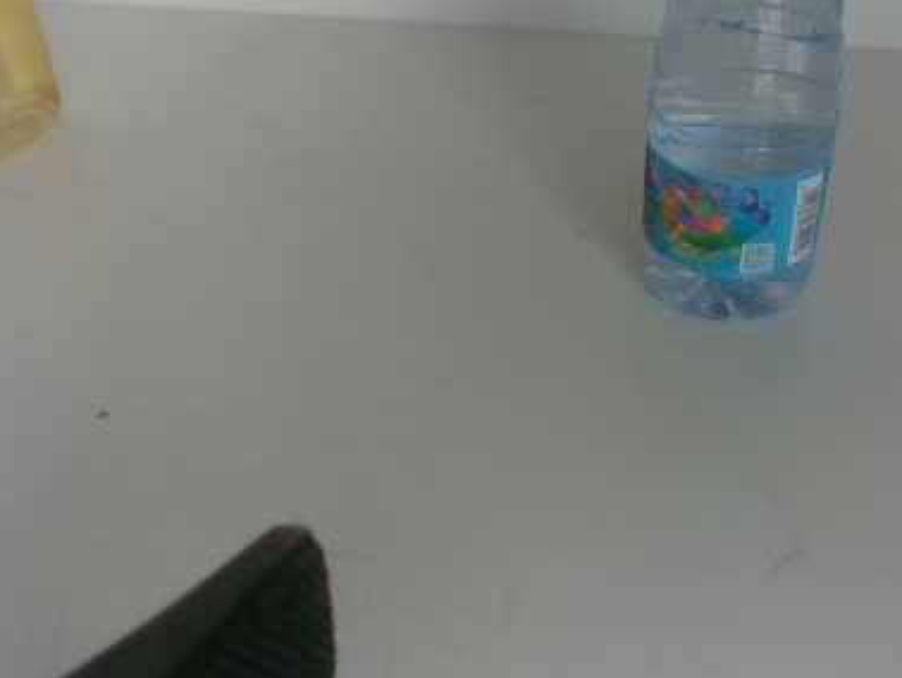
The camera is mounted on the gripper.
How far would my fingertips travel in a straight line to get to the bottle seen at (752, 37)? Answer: 249 millimetres
